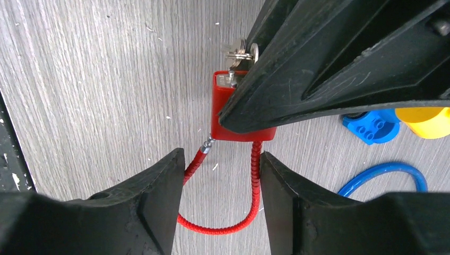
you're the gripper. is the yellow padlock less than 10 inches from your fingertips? Yes.
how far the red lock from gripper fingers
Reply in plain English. Straight-line range from the fingertips to the red lock: 2 inches.
